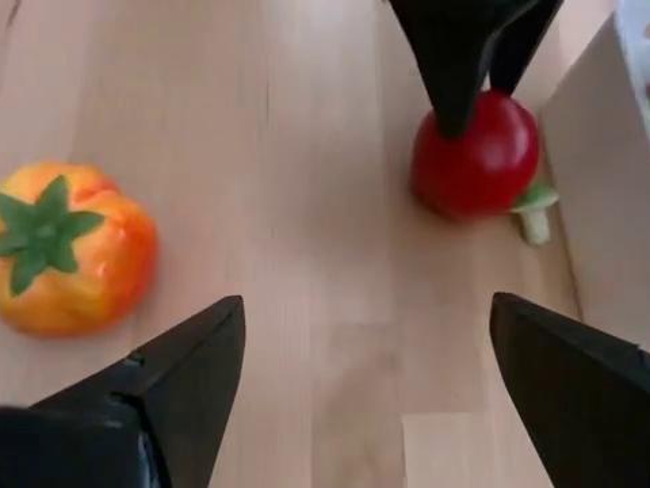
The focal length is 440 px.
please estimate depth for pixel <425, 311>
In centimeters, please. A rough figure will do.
25 centimeters
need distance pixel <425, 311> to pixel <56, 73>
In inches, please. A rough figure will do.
11 inches
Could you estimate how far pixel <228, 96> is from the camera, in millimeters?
283 millimeters
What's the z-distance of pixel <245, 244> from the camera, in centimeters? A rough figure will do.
25 centimeters
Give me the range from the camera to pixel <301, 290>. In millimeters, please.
247 millimeters
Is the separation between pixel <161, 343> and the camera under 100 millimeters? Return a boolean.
true
